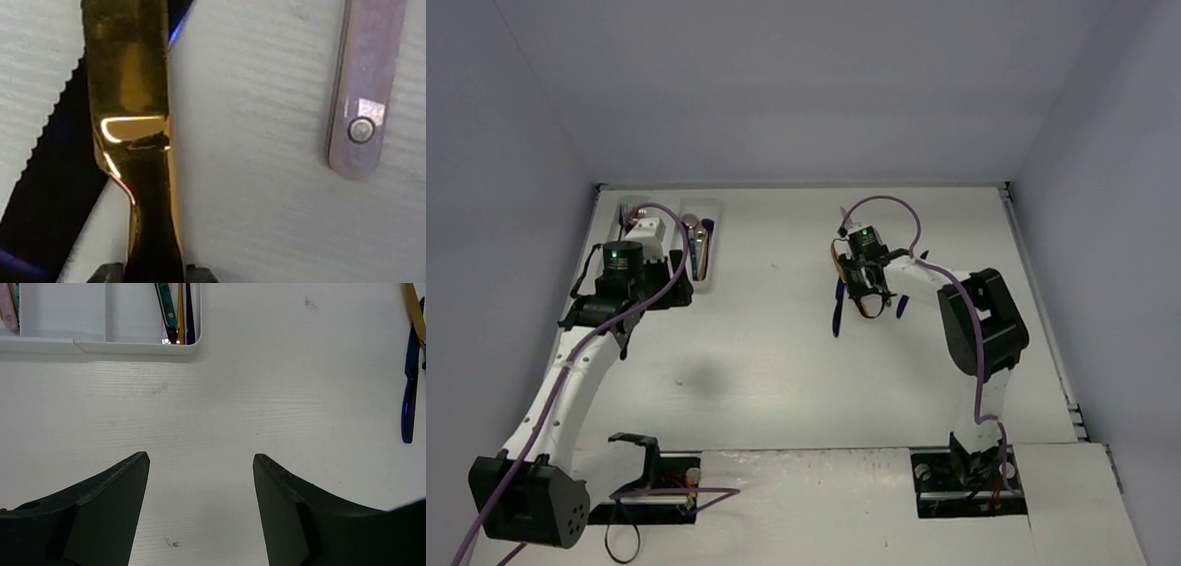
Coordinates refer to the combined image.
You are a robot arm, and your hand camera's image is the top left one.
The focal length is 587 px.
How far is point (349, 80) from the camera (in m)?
0.130
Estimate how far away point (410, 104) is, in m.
0.136
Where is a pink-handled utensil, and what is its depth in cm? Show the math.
Location: (380, 8)
Opposite edges: (347, 4), (404, 13)
Size in pixels = sqrt((404 - 347)^2 + (13 - 4)^2) = 58 px
Actual size ≈ 1.2 cm
Depth = focal length * actual size / size in pixels = 587 * 1.2 / 58 = 12.1 cm
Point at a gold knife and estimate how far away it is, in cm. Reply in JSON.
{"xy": [126, 36], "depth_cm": 12.9}
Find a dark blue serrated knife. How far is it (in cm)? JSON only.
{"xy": [62, 200], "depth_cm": 14.4}
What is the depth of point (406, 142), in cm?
13.8
